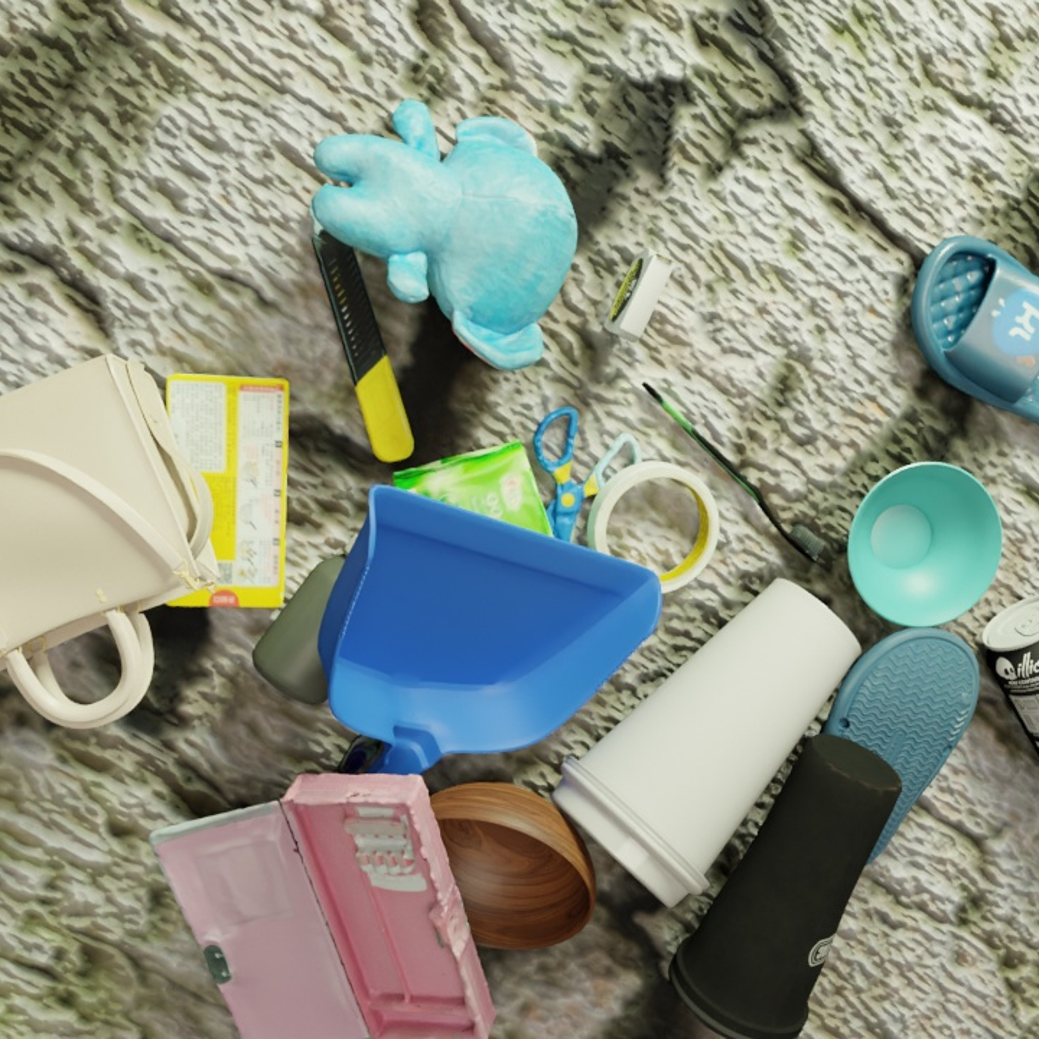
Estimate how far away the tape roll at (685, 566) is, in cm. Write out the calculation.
Edge pixels: (600, 488), (711, 558)
Actual span ≈ 9.3 cm
Span in the image = sqrt((711 - 600)^2 + (558 - 488)^2) = 131 px
Focal length ≈ 1320 px
Distance = focal length * actual span / span in the image = 1320 * 9.3 / 131 = 93.7 cm
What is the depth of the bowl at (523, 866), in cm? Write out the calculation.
Edge pixels: (491, 781), (545, 948)
Actual span ≈ 12.1 cm
Span in the image = sqrt((545 - 491)^2 + (948 - 781)^2) = 176 px
Distance = focal length * actual span / span in the image = 1320 * 12.1 / 176 = 90.8 cm
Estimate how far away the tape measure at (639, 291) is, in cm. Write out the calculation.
Edge pixels: (657, 254), (619, 337)
Actual span ≈ 6.2 cm
Span in the image = sqrt((657 - 619)^2 + (337 - 254)^2) = 91 px
Distance = focal length * actual span / span in the image = 1320 * 6.2 / 91 = 89.9 cm
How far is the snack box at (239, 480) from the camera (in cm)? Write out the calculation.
Edge pixels: (226, 376), (226, 607)
Actual span ≈ 15.2 cm
Span in the image = 607 - 376 = 231 px
Distance = focal length * actual span / span in the image = 1320 * 15.2 / 231 = 86.9 cm
